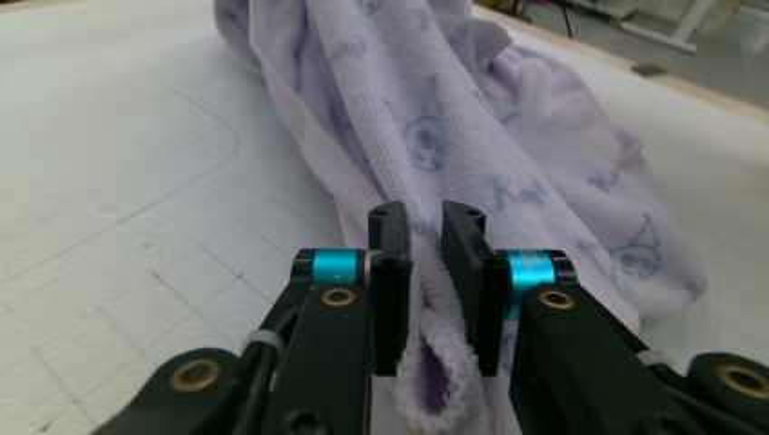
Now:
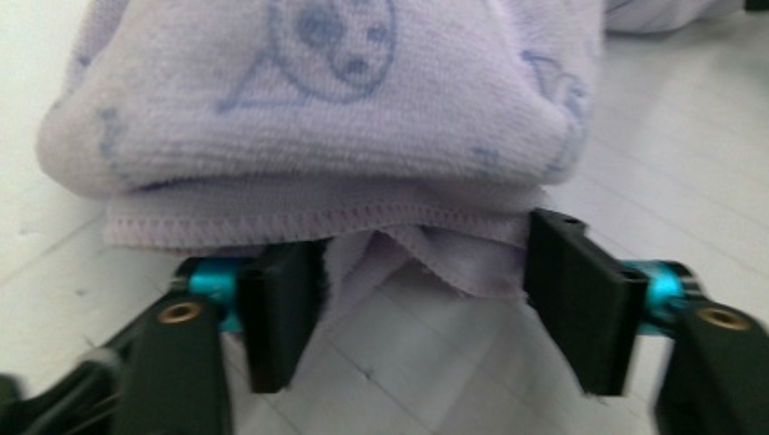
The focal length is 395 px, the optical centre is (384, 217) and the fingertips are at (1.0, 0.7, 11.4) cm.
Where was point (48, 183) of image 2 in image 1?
[116, 182]
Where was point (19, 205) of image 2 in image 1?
[96, 194]
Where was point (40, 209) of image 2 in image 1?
[112, 197]
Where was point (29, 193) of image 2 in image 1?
[103, 186]
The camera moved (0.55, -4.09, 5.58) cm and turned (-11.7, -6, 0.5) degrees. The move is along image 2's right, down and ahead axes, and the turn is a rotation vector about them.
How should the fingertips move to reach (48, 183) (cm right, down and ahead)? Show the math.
Match in image 1: (116, 182)
Lens distortion: small
With the camera's turn undone = (116, 182) rotated by (11.7, 6, -0.5) degrees = (163, 105)
Disparity in x = 163 - 48 = 115 px
Pixels from centre = 163 - 384 = -221 px
Depth = (focal length · move right - pixels from centre · move ahead) / disparity = (395 · 0.55 - (-221) · 5.58) / 115 = (217.25 - (-1233.18)) / 115 = 1450.43 / 115 = 12.6 cm
Right of the camera ≈ -10.9 cm
Down from the camera ≈ -1.1 cm
Offset = (right, down, depth) - fingertips = (-10.9, -1.1, 12.6) - (1.0, 0.7, 11.4) = (-11.9, -1.8, 1.2) cm
If I closed now, would that point be between the fingertips? no
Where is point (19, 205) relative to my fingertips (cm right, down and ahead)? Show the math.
Match in image 1: (96, 194)
Lens distortion: small
With the camera's turn undone = (96, 194) rotated by (11.7, 6, -0.5) degrees = (147, 118)
Disparity in x = 147 - 19 = 128 px
Pixels from centre = 147 - 384 = -237 px
Depth = (focal length · move right - pixels from centre · move ahead) / disparity = (395 · 0.55 - (-237) · 5.58) / 128 = (217.25 - (-1322.46)) / 128 = 1539.71 / 128 = 12.0 cm
Right of the camera = (x - centre x) · depth / focal length = (19 - 384) · 12.0 / 395 = -11.1 cm
Down from the camera = (y - centre y) · depth / focal length = (205 - 217) · 12.0 / 395 = -0.4 cm
Offset = (right, down, depth) - fingertips = (-11.1, -0.4, 12.0) - (1.0, 0.7, 11.4) = (-12.1, -1.1, 0.6) cm
If I closed now, would that point be between the fingertips? no
